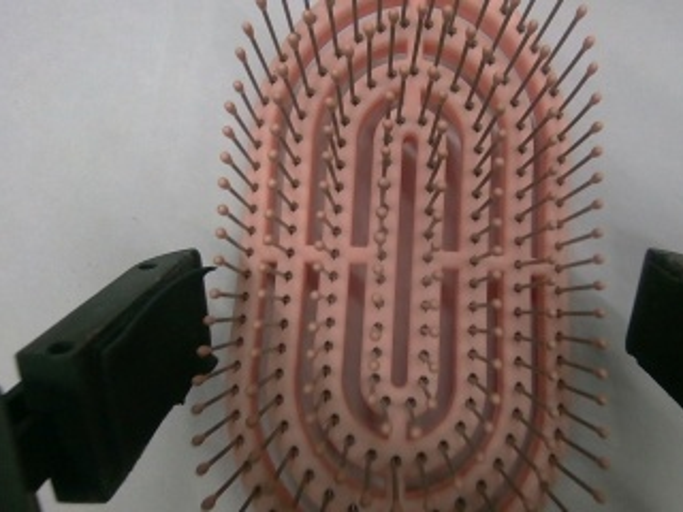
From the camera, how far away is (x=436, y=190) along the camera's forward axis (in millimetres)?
97

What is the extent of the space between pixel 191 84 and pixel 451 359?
0.09m

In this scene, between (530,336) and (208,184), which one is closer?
(530,336)

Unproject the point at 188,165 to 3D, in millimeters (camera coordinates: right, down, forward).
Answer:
(-36, -22, 115)

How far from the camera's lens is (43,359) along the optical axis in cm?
5.9

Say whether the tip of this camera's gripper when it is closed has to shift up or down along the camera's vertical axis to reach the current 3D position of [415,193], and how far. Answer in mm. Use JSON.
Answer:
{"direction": "up", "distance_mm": 20}

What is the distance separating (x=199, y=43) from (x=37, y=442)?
0.10 m

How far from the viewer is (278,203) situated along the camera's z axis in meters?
0.10

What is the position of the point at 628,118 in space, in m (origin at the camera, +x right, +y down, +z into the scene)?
(0.070, -0.034, 0.107)

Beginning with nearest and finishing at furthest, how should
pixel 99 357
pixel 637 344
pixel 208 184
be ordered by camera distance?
pixel 99 357 → pixel 637 344 → pixel 208 184

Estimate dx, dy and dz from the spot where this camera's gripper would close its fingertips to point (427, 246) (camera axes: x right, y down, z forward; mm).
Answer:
(0, -8, -17)

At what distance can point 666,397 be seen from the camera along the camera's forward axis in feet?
0.32

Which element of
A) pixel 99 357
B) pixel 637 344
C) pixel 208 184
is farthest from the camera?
pixel 208 184

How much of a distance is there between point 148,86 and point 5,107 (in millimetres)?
36

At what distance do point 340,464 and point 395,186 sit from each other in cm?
5.5

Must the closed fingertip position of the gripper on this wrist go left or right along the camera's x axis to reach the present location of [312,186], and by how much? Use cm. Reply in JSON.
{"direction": "left", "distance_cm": 2.4}

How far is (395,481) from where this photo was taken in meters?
0.09

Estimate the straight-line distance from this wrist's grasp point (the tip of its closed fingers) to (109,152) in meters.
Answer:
0.08

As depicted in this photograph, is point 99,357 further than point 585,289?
No

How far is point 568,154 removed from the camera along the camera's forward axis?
0.11 meters

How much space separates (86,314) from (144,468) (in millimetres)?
54

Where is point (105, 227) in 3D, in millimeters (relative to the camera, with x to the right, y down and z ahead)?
(-56, -7, 115)

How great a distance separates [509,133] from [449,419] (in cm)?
6.0

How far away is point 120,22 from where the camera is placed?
12.2cm

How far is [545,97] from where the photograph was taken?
3.85 inches

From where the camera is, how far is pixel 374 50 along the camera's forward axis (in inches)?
3.91
